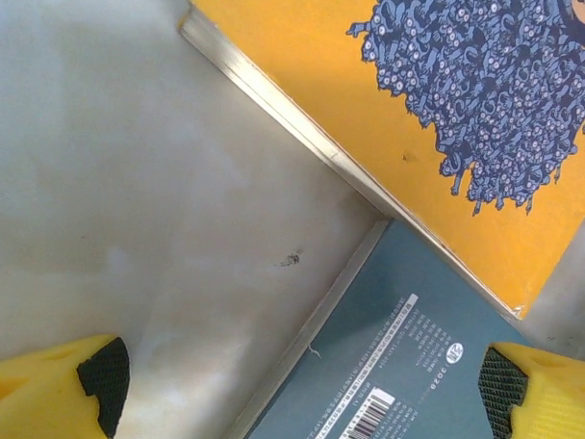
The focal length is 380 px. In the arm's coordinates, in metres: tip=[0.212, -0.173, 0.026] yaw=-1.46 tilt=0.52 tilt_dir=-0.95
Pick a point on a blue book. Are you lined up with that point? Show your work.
Blue book: at (379, 371)
Going straight down, the gripper lands at: (297, 350)
Error right in the image: about 0.025 m
Error up in the image: about -0.012 m
Image right, in the arm's axes = (cos(yaw), sin(yaw)) = (cos(-1.46), sin(-1.46)) = (0.111, -0.994)
Image up, in the arm's axes = (-sin(yaw), cos(yaw)) = (0.994, 0.111)
Move = error right * image right + error up * image up = 0.025 * (0.111, -0.994) + (-0.012) * (0.994, 0.111) = (-0.009, -0.026) m
Goal = tip + move = (0.212, -0.173) + (-0.009, -0.026) = (0.203, -0.199) m
Distance to move = sqrt((-0.009)^2 + (-0.026)^2) = 0.028 m
Lined up (within 0.02 m)? 0.028 >= 0.02, so no
